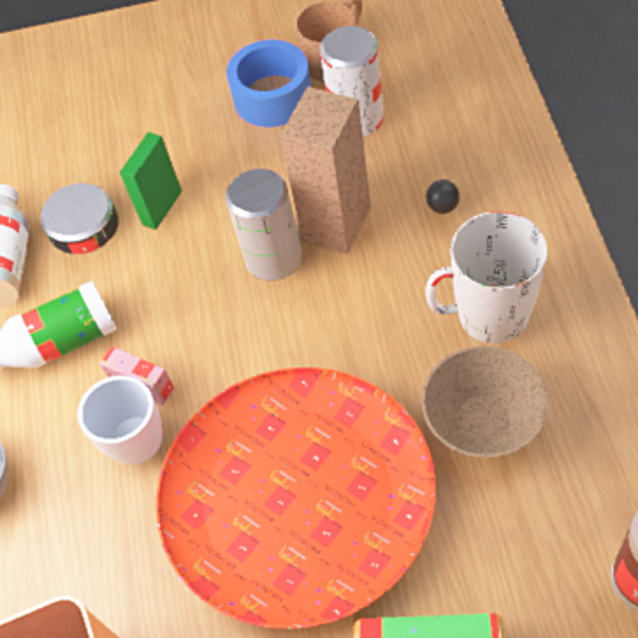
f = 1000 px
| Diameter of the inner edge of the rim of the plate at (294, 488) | 27.4 centimeters |
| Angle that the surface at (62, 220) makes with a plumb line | 90° |
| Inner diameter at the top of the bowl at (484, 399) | 11.9 centimeters |
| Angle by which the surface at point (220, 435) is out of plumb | 75° |
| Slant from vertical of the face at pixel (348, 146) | 0° |
